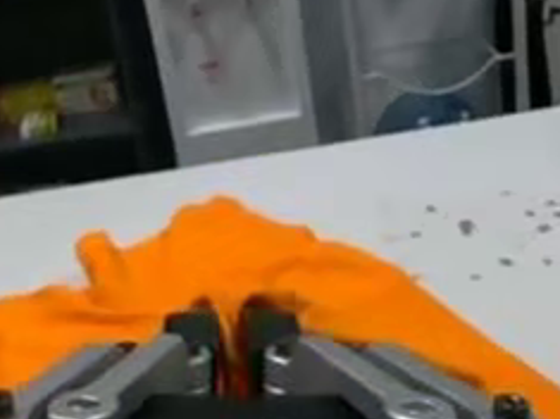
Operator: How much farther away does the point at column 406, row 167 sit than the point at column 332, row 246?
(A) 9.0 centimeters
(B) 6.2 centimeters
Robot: (A) 9.0 centimeters
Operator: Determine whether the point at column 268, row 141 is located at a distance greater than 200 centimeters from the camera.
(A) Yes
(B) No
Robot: (B) No
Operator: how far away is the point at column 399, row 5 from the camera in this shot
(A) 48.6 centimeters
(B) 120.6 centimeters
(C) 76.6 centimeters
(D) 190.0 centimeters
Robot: (D) 190.0 centimeters
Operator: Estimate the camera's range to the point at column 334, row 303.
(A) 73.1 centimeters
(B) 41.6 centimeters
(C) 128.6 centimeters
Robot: (B) 41.6 centimeters
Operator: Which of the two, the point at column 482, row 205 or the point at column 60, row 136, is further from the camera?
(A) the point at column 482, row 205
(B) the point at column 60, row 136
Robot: (B) the point at column 60, row 136
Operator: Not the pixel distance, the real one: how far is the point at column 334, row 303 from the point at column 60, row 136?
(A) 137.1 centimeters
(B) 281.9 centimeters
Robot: (A) 137.1 centimeters
